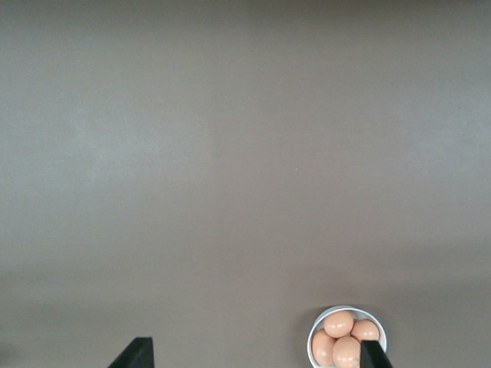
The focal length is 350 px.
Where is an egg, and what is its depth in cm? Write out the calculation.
Position in the image: (338, 324)
Opposite edges: (324, 330), (352, 319)
Apparent size = sqrt((352 - 324)**2 + (330 - 319)**2) = 30 px
Actual size ~ 4.5 cm
Distance from the camera = focal length * actual size / apparent size = 350 * 4.5 / 30 = 52.5 cm
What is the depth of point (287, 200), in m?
0.543
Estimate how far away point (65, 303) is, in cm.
55.4
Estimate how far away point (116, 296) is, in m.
0.554
